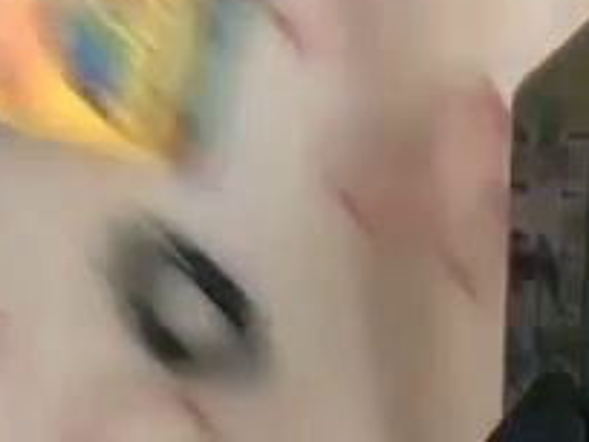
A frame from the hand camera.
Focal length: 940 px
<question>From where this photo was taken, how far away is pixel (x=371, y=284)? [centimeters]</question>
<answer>roughly 34.9 centimeters</answer>
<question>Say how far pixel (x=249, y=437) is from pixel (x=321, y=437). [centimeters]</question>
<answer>roughly 2.6 centimeters</answer>
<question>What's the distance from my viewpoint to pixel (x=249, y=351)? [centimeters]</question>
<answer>roughly 34.0 centimeters</answer>
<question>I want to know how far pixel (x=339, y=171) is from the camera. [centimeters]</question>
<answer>roughly 34.7 centimeters</answer>
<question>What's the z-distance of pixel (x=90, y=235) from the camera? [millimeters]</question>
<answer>roughly 330 millimeters</answer>
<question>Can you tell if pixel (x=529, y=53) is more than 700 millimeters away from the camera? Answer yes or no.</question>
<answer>no</answer>
